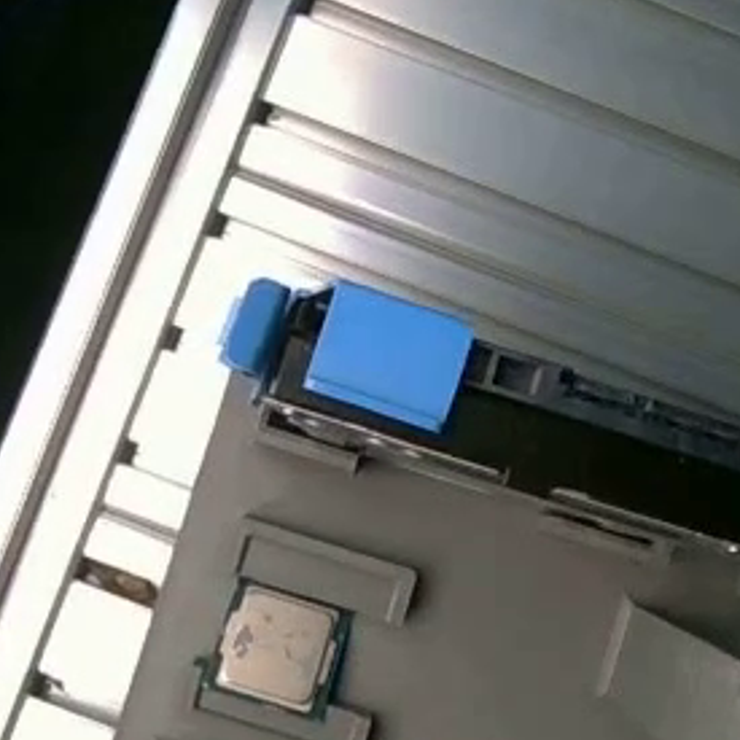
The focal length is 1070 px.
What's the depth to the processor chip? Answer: Roughly 33 cm from the viewpoint.
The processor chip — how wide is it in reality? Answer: That'd be about 3 cm.
